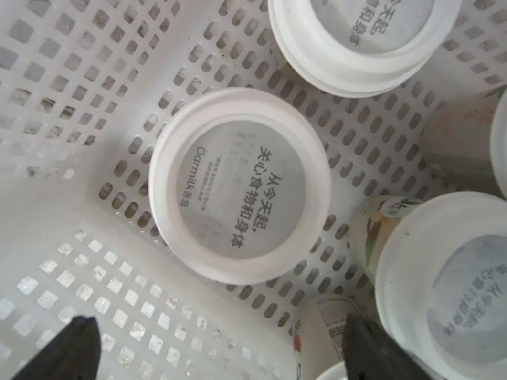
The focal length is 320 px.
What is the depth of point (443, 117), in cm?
18.4
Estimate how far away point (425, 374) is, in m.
0.070
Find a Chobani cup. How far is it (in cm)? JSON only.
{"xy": [321, 322], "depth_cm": 17.5}
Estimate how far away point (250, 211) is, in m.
0.118
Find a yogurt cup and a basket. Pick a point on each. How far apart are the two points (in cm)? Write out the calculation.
Yogurt cup: pixel (241, 179), depth: about 11.9 cm
Basket: pixel (91, 10), depth: about 12.8 cm
Gap in the image plane: about 8.5 cm
Depth gap = 12.8 - 11.9 = 0.9 cm
Distance = sqrt(gap in the image plane^2 + depth gap^2) = sqrt(8.5^2 + 0.9^2) = 8.5 cm
